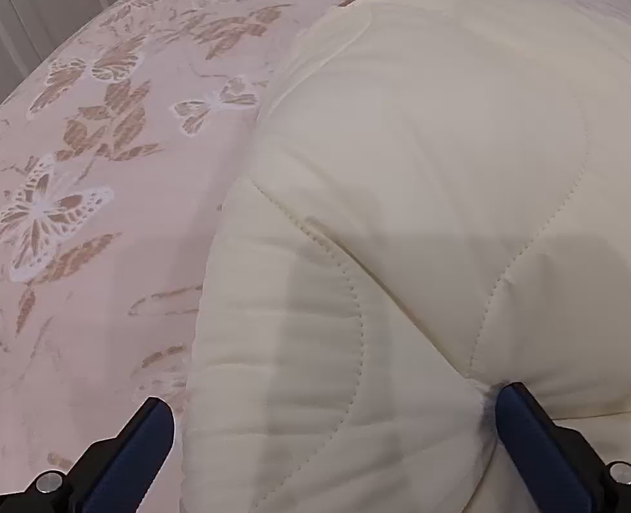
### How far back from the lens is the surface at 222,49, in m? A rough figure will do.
0.32m

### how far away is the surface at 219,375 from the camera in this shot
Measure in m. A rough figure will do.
0.10m

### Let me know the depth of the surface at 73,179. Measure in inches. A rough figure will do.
10in

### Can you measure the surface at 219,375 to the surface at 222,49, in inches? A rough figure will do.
13in

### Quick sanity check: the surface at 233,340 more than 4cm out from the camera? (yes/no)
yes

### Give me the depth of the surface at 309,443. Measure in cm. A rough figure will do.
9cm

